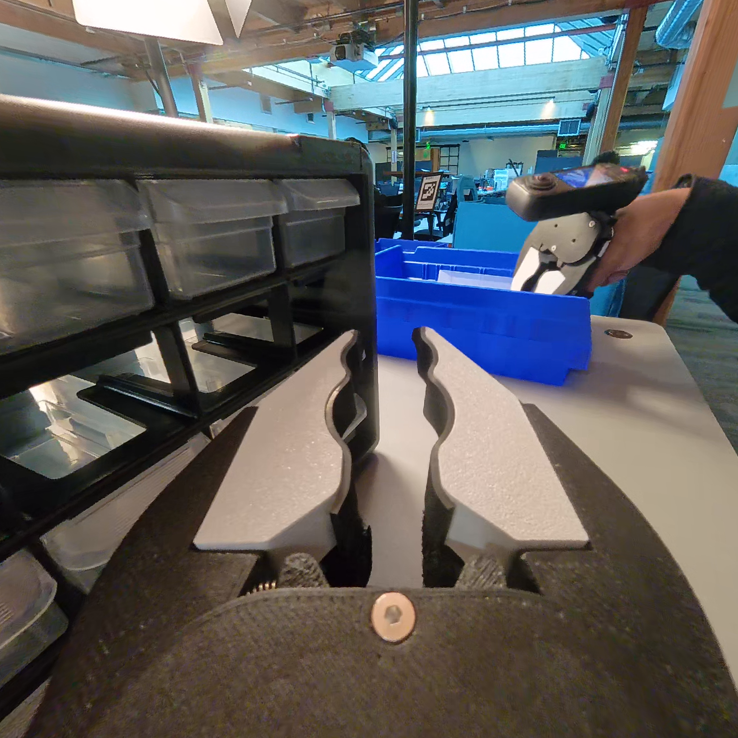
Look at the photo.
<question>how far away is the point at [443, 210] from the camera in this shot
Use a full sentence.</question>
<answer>The point at [443, 210] has a depth from the camera of 4.920 m.</answer>
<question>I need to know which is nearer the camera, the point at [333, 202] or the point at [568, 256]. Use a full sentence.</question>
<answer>Measured from the camera, the closer of the point at [333, 202] and the point at [568, 256] is the point at [333, 202].</answer>
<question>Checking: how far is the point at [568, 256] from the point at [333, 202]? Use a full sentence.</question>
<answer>The real-world distance between the point at [568, 256] and the point at [333, 202] is approximately 0.278 m.</answer>
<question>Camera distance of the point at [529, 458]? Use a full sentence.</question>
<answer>The estimated depth of the point at [529, 458] from the camera is 0.077 m.</answer>
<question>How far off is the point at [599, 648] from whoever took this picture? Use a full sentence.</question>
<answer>The estimated depth of the point at [599, 648] from the camera is 0.045 m.</answer>
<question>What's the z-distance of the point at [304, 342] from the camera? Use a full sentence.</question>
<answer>The distance from the camera to the point at [304, 342] is 0.219 m.</answer>
